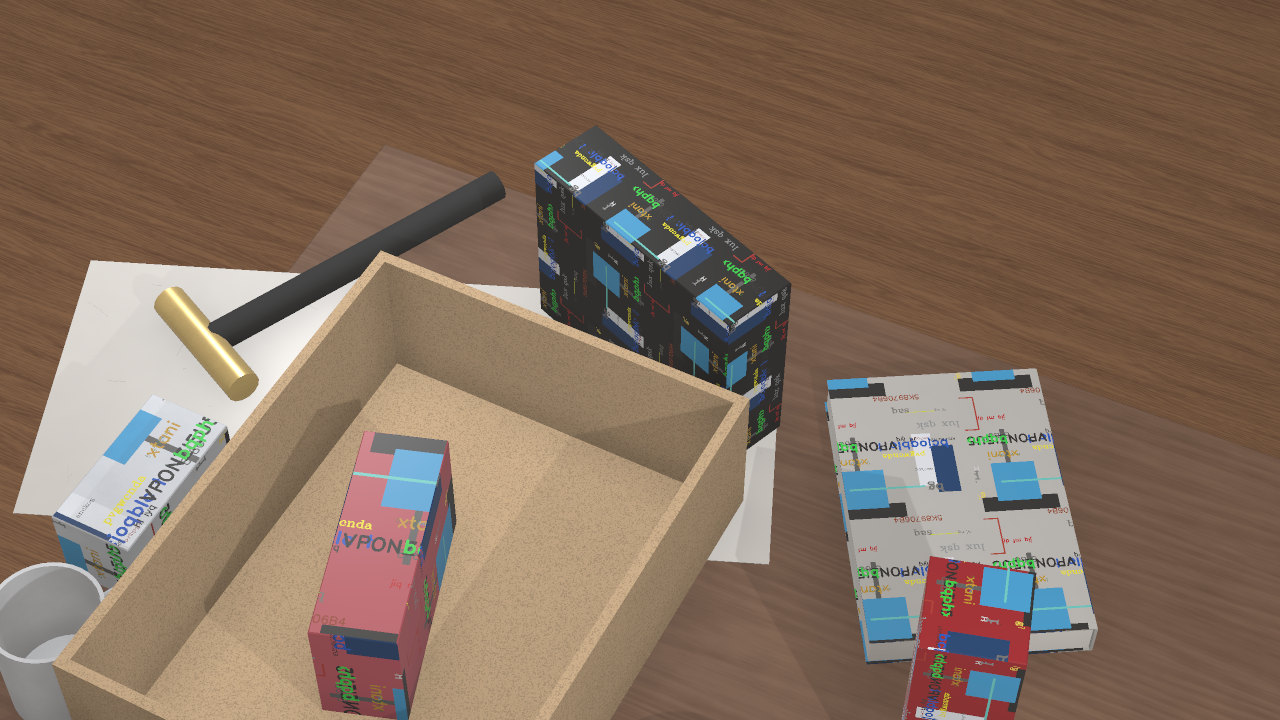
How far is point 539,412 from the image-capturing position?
1747mm

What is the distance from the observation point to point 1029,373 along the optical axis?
1.758 meters

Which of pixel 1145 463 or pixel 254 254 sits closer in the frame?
pixel 1145 463

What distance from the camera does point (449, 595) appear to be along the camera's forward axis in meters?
1.658

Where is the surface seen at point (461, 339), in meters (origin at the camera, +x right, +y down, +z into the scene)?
(-0.132, -0.015, 1.727)

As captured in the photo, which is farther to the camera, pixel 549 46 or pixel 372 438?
pixel 549 46

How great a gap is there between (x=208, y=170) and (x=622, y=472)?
4.058ft

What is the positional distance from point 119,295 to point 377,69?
113.1 centimetres

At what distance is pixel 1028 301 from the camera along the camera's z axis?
2.684m

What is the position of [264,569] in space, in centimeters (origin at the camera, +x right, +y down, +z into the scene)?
(-26.9, 15.0, 167.2)

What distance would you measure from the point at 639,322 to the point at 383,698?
13.31 inches

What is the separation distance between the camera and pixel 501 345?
5.603 ft

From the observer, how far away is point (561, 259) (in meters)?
1.757

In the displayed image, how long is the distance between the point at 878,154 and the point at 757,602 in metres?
1.264

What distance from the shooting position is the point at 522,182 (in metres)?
2.801

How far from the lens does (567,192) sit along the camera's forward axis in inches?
66.54

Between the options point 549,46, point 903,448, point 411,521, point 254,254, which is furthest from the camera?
point 549,46
